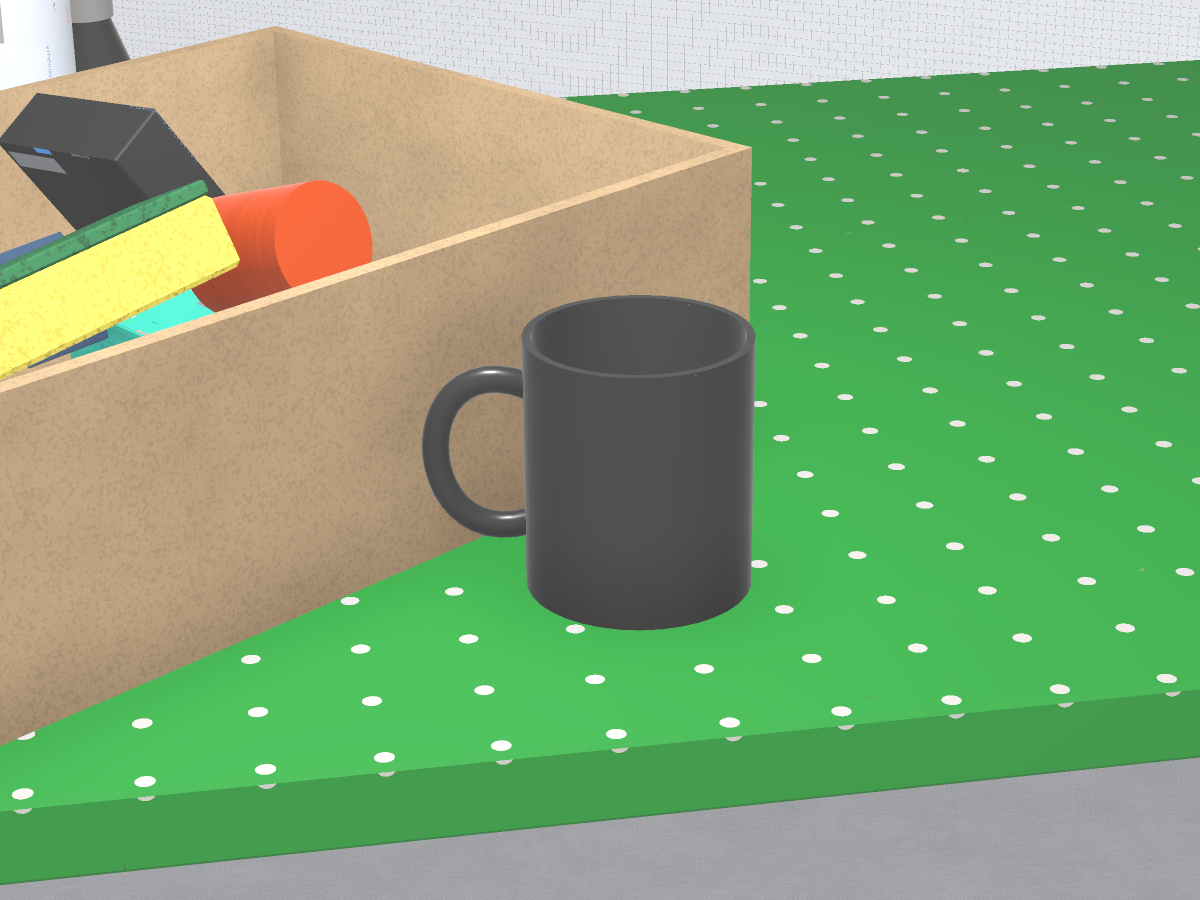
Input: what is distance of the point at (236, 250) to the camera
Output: Estimated at 98.8 cm.
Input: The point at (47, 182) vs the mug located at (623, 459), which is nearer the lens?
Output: That's the mug located at (623, 459).
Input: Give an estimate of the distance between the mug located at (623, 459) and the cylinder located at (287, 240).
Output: My estimate is 17.9 cm.
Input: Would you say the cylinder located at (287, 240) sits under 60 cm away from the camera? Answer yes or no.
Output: no
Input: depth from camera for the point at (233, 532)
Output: That's 88.4 cm.
